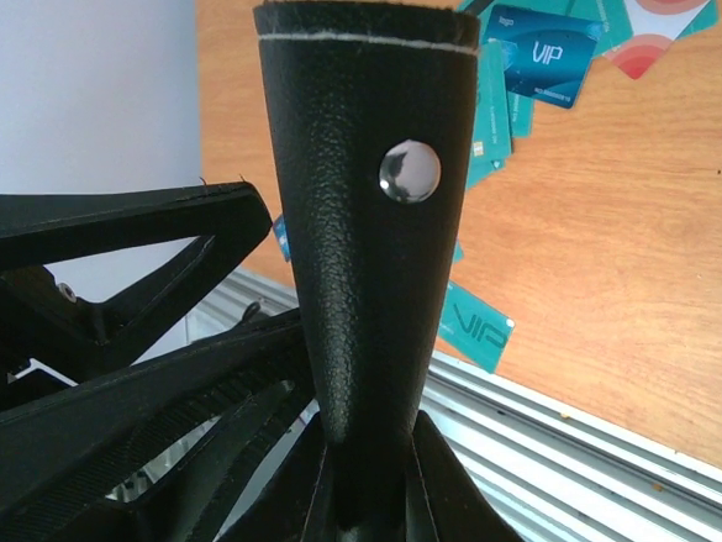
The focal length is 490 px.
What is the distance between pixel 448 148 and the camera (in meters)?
0.05

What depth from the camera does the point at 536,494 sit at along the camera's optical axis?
388 mm

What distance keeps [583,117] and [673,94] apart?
5.3 cm

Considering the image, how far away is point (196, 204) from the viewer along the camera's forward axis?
117mm

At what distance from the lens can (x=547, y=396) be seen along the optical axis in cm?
37.0

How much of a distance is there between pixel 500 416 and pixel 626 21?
301mm

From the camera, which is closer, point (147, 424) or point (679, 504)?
point (147, 424)

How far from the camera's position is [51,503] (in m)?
0.07

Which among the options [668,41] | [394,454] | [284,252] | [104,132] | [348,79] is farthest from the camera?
[104,132]

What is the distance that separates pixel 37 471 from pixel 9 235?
5.5 centimetres

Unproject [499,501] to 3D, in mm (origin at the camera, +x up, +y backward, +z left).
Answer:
(-198, -415, -119)

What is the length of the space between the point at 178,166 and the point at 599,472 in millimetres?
700

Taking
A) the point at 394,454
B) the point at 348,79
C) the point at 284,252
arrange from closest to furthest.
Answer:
the point at 348,79, the point at 394,454, the point at 284,252

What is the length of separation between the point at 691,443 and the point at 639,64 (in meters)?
0.24

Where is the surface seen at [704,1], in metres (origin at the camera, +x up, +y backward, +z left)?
(0.147, -0.259, -0.188)

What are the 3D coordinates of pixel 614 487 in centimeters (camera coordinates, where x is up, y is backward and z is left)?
(-15.3, -34.2, -18.0)

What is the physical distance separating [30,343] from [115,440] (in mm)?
69

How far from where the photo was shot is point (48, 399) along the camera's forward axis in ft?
0.25

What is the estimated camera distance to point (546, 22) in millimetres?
322

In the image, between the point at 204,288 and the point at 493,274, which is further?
the point at 493,274

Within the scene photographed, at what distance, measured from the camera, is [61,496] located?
0.07 meters

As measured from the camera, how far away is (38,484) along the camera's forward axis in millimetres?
66

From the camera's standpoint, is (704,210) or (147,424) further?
(704,210)
